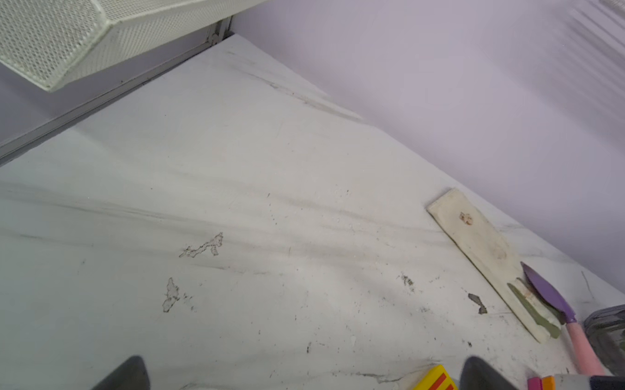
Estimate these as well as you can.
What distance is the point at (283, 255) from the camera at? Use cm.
Estimated at 33.7 cm.
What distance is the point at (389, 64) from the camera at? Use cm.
Estimated at 58.0 cm.
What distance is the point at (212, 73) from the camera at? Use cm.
Estimated at 48.3 cm.
